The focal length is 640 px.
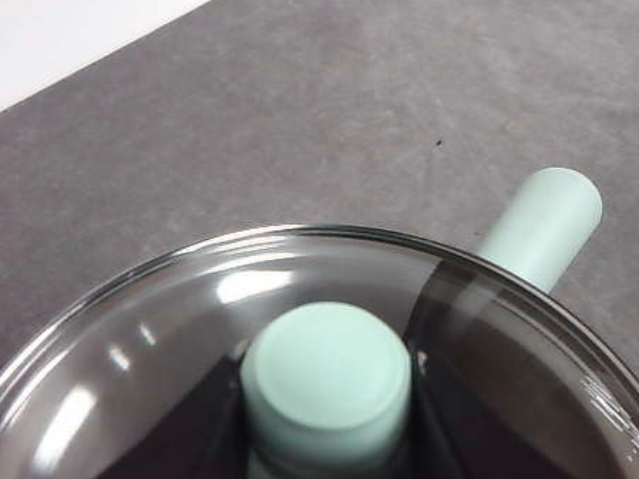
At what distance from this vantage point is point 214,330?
0.608 feet

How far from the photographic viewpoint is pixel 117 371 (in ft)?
0.559

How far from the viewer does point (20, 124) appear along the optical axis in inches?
18.91

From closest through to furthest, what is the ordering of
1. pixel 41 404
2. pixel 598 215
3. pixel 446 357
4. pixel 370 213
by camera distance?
pixel 41 404, pixel 446 357, pixel 598 215, pixel 370 213

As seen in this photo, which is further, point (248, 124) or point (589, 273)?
point (248, 124)

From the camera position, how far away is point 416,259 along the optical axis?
190 millimetres

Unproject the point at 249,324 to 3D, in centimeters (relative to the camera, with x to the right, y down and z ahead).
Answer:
(-2.0, 2.4, 18.7)

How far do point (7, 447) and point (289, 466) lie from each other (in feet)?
0.253

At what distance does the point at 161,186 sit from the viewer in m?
0.428

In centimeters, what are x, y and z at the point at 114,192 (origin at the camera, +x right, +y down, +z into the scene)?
(-13.4, -3.1, 42.5)

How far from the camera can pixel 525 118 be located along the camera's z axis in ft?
1.548

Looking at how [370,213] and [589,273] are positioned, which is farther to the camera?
[370,213]

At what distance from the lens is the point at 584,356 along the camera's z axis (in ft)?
0.547

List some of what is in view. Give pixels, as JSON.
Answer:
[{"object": "glass", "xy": [120, 366]}]

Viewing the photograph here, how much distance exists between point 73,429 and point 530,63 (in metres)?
0.473

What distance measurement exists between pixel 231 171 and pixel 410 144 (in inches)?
5.02

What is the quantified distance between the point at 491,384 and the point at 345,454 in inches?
3.13

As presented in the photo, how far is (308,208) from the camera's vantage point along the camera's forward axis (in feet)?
1.350
